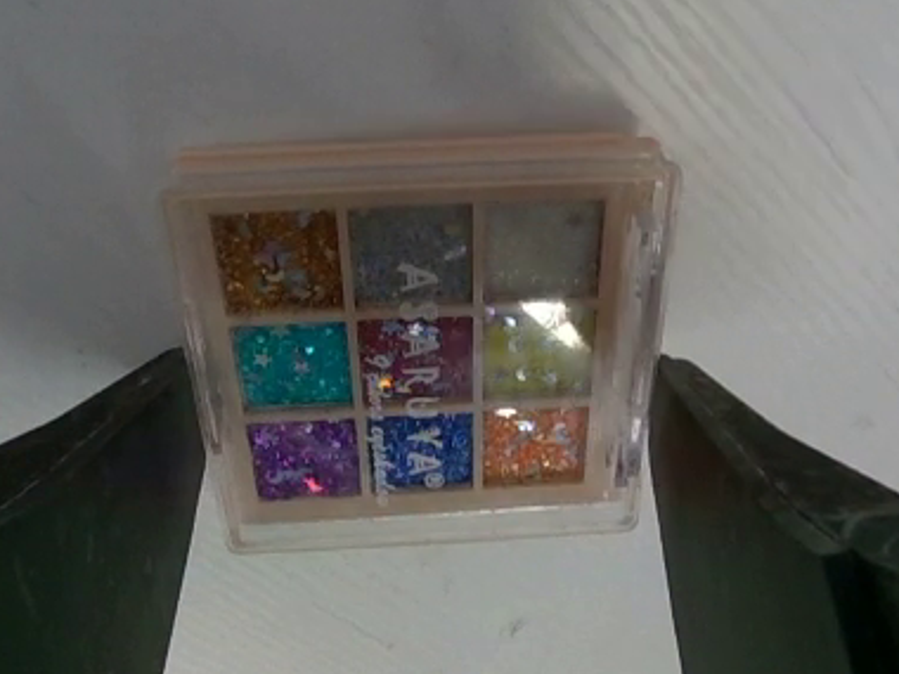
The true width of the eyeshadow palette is 7 cm.
